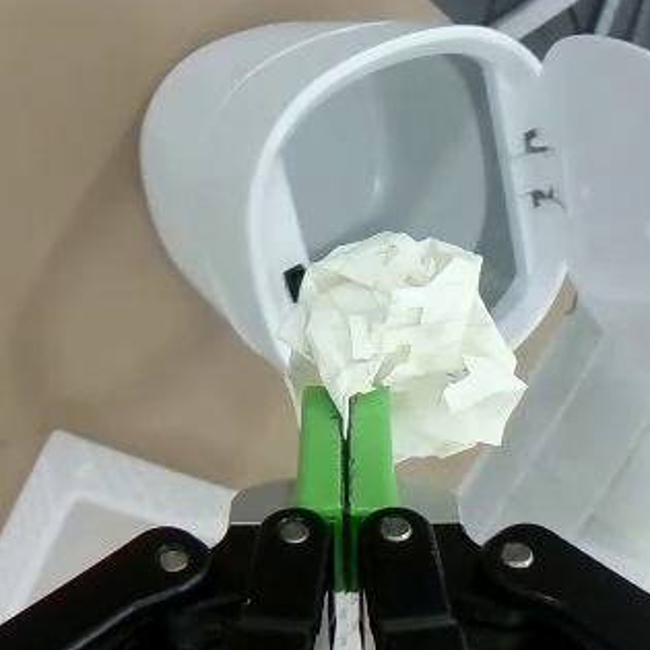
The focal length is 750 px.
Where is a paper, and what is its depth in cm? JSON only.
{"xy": [393, 316], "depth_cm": 13.6}
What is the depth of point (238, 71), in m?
0.257
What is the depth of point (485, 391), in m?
0.144
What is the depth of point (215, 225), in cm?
23.7
